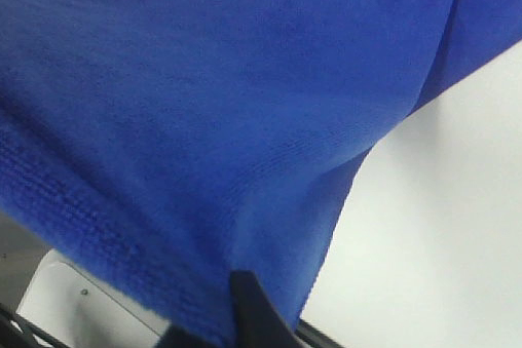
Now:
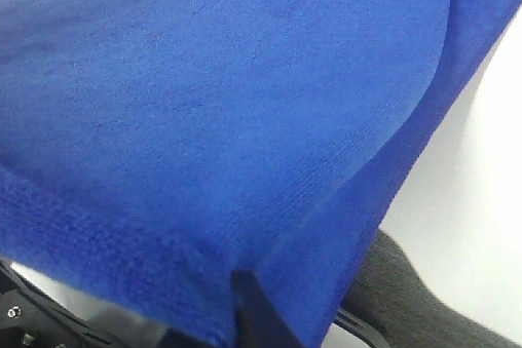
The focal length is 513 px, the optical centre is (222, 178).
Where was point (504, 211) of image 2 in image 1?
out of view
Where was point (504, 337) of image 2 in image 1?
out of view
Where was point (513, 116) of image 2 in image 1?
[484, 263]
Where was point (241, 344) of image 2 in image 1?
on the gripper
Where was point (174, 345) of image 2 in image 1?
on the gripper
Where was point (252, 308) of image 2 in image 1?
on the gripper
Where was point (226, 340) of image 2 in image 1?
on the gripper
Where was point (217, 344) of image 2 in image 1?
on the gripper
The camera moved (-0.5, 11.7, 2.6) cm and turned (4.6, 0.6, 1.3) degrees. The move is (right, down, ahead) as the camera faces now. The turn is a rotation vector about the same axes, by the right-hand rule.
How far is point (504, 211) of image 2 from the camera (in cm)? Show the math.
In image 1: out of view, so can't triangulate
Depth by eye ≈ 31.0 cm
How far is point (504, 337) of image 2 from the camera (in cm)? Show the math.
In image 1: out of view, so can't triangulate
Depth by eye ≈ 30.4 cm
